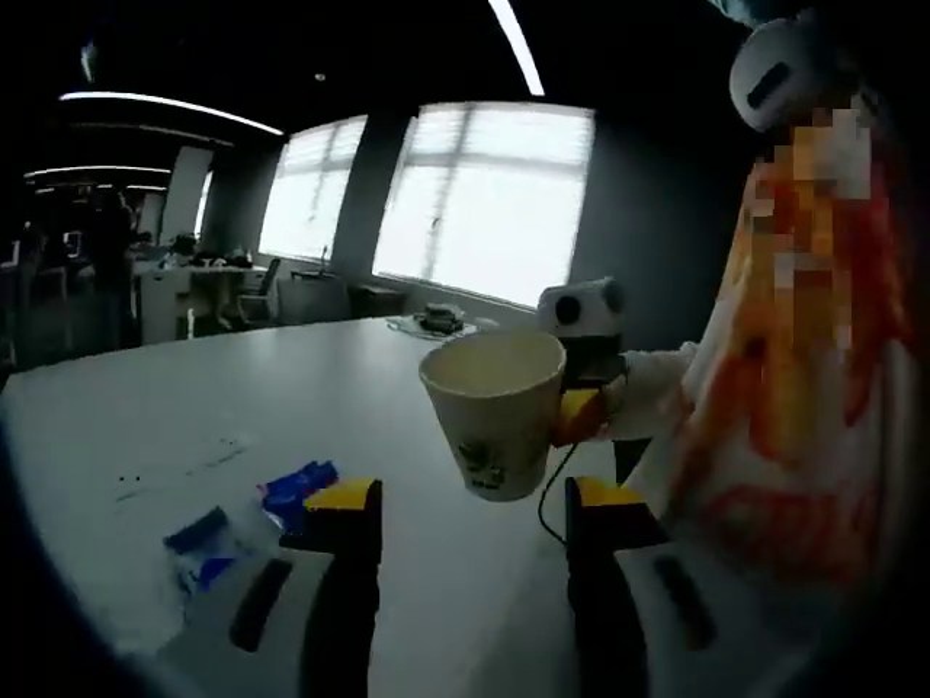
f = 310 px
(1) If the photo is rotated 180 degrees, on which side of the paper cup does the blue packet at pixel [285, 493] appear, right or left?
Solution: right
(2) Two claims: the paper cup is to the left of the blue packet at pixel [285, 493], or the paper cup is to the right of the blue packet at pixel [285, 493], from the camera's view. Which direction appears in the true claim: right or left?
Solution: right
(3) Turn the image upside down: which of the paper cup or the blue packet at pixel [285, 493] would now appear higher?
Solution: the blue packet
